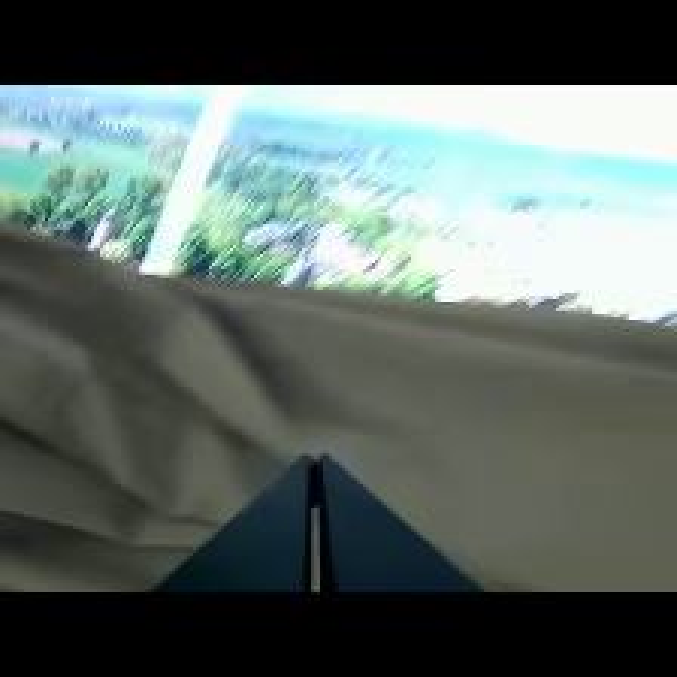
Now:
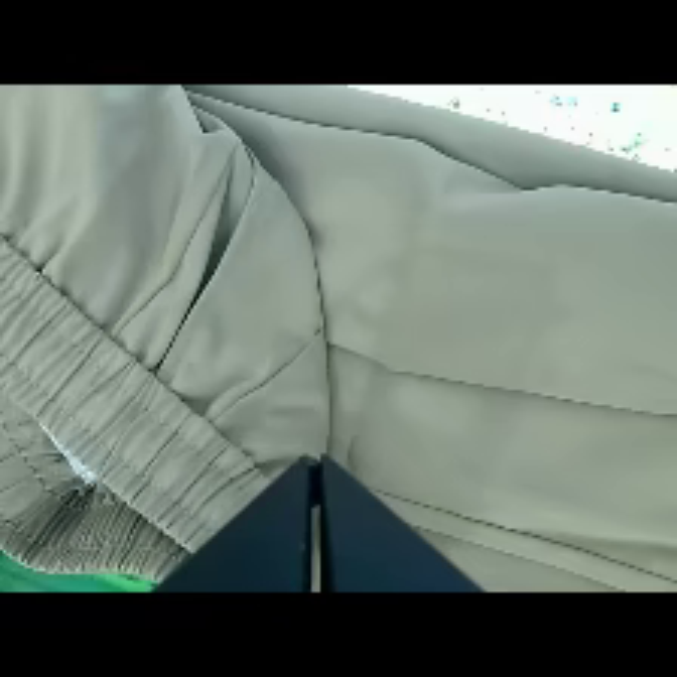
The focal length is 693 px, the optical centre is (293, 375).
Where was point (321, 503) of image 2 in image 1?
on the gripper
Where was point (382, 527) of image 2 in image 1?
on the gripper
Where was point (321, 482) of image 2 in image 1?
on the gripper
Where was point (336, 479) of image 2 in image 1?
on the gripper
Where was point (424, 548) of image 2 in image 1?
on the gripper
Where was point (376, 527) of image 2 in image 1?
on the gripper
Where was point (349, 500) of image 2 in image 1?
on the gripper
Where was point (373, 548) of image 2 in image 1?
on the gripper
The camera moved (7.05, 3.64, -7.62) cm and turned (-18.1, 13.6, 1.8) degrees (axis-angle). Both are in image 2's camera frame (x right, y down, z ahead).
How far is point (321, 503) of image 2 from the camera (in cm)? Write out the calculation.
Match in image 1: it moves with the camera, so can't triangulate
Estimated depth ≈ 14.1 cm
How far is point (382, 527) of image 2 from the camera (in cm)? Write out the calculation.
Match in image 1: it moves with the camera, so can't triangulate
Estimated depth ≈ 12.5 cm
